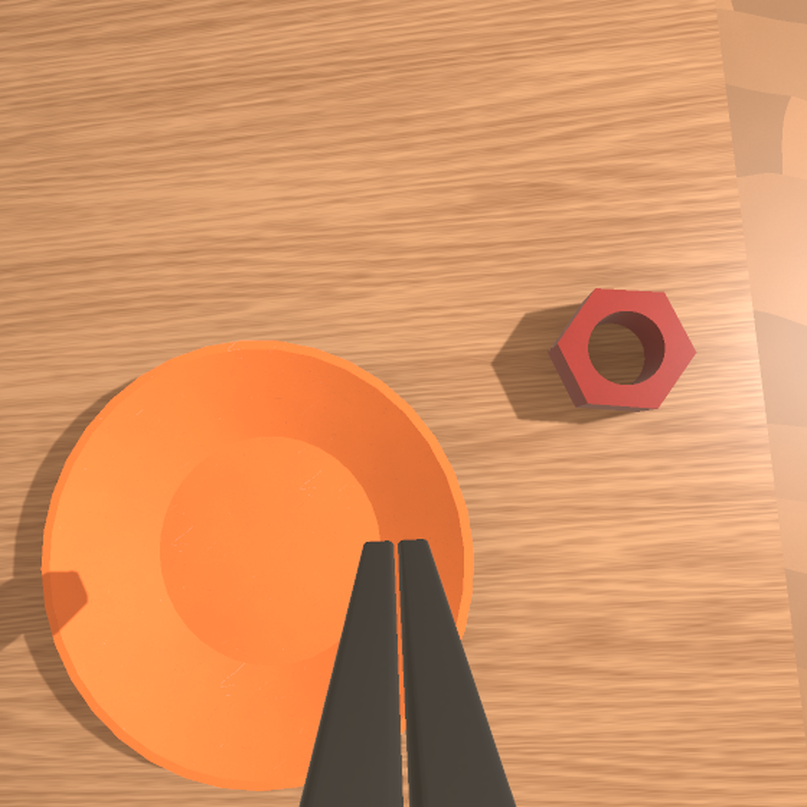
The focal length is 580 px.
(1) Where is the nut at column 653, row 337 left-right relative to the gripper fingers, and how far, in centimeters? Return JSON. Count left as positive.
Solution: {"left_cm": -9.0}
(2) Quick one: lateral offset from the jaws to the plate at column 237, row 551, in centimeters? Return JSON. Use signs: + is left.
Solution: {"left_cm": 5.6}
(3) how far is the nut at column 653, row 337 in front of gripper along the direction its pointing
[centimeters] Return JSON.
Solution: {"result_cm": 11.1}
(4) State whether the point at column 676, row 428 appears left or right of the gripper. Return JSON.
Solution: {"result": "right"}
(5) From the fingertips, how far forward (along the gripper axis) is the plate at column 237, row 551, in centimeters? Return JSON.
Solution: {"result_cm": 10.6}
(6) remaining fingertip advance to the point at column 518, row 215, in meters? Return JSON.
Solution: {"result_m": 0.147}
